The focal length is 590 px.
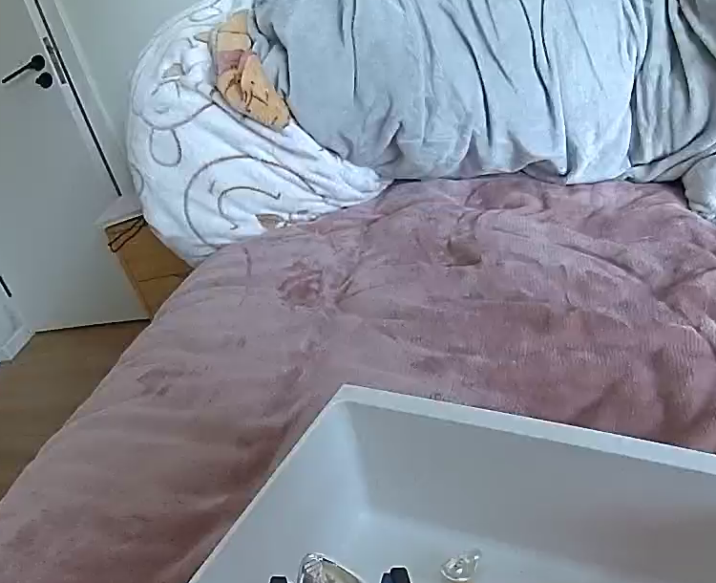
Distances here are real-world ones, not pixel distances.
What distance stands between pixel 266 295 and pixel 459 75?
15.28 inches

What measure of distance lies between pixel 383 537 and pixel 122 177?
5.488ft

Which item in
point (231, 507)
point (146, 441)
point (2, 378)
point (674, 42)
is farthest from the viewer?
point (2, 378)

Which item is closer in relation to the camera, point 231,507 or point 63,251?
point 231,507

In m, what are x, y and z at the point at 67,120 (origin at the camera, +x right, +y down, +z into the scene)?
(-0.880, -0.586, 1.638)

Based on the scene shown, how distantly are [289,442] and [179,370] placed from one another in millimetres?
158

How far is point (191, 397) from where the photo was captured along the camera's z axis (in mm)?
504

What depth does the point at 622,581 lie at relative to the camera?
0.978 ft

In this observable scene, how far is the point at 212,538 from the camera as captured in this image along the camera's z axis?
37.4 cm

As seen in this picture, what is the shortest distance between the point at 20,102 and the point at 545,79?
1.631 metres

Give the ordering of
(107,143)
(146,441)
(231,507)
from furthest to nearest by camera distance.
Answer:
(107,143) > (146,441) > (231,507)

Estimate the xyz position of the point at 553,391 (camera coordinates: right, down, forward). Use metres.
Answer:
(0.163, 0.077, 0.464)

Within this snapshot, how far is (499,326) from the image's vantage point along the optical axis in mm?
548

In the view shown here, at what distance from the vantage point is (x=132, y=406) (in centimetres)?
49.9

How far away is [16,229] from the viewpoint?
6.460 ft

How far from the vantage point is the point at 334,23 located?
749 mm

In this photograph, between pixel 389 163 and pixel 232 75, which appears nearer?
pixel 232 75

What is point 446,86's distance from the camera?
0.746 metres

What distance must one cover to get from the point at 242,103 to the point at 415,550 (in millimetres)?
600

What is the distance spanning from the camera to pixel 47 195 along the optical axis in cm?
183.7

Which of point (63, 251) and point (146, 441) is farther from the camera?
point (63, 251)

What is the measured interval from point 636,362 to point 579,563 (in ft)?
0.715

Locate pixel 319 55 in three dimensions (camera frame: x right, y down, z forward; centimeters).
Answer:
(-4.7, -32.2, 74.8)
